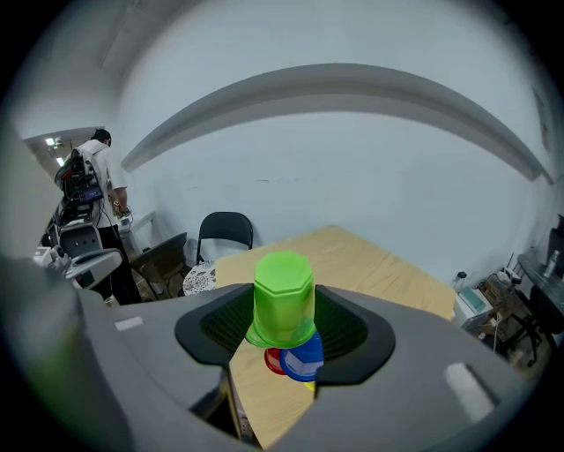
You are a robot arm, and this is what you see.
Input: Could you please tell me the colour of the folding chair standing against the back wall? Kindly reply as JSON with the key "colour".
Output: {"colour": "black"}
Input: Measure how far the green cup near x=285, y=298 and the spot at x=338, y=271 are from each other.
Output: 34.6 centimetres
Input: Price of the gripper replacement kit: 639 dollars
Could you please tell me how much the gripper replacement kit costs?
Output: 639 dollars
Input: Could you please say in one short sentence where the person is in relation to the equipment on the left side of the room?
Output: The person is standing next to the equipment.
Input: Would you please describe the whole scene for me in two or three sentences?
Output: This is a wide, fisheye view of a room with pale walls, with a gripper in the foreground above a light wood-toned table. The gripper is around a bright green object, with some colourful items just beyond it. A person stands near equipment on the left, and there is assorted clutter on the right.
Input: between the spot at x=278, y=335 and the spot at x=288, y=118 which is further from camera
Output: The spot at x=288, y=118
